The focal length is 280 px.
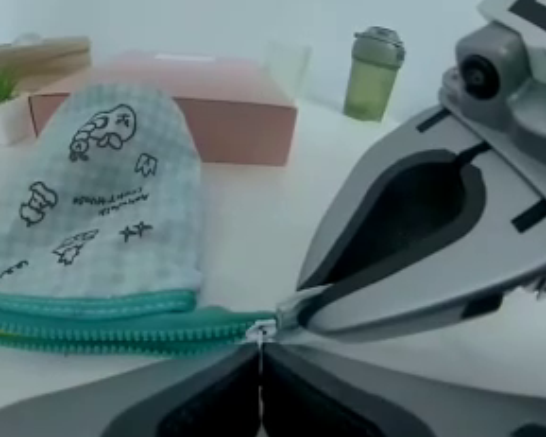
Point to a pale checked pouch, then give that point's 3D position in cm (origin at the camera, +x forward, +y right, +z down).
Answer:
[101,205], at (15.9, -10.6, -0.8)

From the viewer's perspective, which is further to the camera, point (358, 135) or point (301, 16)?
point (301, 16)

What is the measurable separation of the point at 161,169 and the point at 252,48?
0.515 meters

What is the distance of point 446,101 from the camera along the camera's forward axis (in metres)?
0.113

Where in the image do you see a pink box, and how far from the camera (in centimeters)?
[203, 114], 22.6 centimeters

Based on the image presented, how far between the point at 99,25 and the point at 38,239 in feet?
1.985

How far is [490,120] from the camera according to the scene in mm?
92

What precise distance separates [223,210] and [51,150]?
119 mm

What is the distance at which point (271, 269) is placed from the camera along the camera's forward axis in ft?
0.541

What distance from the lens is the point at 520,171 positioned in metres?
0.079

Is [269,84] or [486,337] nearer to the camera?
[486,337]

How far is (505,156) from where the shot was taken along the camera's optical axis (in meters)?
0.085

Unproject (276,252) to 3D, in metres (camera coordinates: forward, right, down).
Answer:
(0.177, 0.002, 0.021)

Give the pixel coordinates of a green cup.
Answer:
[375,76]

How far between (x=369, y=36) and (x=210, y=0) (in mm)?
344

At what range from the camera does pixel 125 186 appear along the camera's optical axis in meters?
0.171

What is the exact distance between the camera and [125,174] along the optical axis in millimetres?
170

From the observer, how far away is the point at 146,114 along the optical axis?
0.168 m

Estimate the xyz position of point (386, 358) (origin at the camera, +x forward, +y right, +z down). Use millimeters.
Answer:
(129, 56, 69)

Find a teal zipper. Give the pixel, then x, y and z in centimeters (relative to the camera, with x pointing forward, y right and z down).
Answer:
(82,324), at (9.5, -7.4, 4.2)

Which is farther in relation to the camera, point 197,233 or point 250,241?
point 250,241
